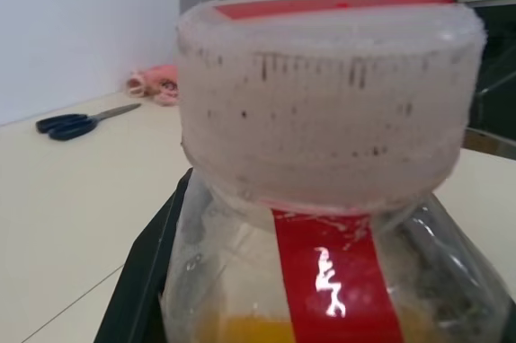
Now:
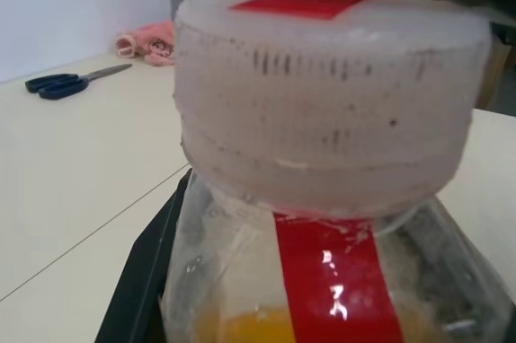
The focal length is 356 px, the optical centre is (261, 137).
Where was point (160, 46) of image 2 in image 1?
[169, 86]
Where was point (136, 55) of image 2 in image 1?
[145, 94]
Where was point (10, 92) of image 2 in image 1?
[19, 132]
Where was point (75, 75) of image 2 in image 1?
[85, 116]
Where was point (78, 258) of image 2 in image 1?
[77, 312]
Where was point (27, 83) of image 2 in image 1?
[37, 123]
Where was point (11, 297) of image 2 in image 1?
out of view
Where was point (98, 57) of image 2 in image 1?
[108, 96]
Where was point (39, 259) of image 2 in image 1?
[36, 312]
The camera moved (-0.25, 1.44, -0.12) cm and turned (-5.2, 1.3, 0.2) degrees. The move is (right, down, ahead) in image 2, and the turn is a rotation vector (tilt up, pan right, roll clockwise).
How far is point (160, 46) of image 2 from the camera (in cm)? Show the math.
Same point in image 1: (169, 86)
Lens distortion: small
Corrected for the turn = (169, 86) rotated by (5.2, -1.3, -0.2) degrees = (158, 52)
Shift in y = 52 - 46 = 6 px, too small to triangulate
Depth ≈ 67.6 cm
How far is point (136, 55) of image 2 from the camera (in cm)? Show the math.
Same point in image 1: (145, 94)
Lens distortion: small
Corrected for the turn = (145, 94) rotated by (5.2, -1.3, -0.2) degrees = (134, 61)
Shift in y = 61 - 55 = 6 px, too small to triangulate
Depth ≈ 70.7 cm
